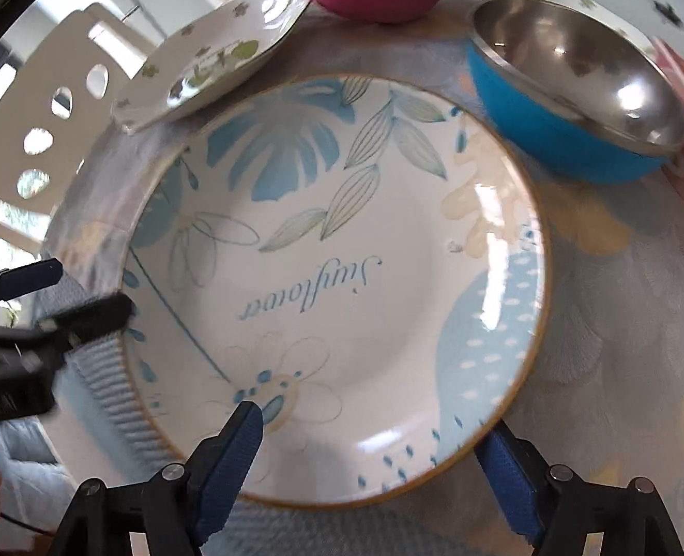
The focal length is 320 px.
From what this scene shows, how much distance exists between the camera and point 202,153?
0.531 ft

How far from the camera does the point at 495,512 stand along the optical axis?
0.109 metres

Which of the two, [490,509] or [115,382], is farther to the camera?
[115,382]

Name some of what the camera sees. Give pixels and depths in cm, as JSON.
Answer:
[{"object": "floral tablecloth", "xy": [616, 318], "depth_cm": 12.0}, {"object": "round plate", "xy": [336, 287], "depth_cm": 14.7}]

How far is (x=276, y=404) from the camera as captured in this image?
132 mm

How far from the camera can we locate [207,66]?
0.262 m

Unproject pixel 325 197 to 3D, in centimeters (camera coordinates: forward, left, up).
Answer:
(16.0, 0.9, 4.2)

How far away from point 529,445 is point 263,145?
0.185m

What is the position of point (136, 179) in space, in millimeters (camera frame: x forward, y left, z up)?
(230, 180, 93)

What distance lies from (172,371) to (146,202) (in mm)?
95

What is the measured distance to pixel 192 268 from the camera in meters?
0.162

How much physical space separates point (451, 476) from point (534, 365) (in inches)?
2.60

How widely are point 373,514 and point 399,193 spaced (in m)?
0.158

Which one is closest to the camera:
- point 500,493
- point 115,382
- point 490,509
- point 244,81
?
point 500,493

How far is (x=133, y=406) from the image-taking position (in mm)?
173

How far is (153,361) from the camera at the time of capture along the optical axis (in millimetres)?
137

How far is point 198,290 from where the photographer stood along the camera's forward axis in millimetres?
160

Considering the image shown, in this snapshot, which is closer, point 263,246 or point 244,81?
point 263,246
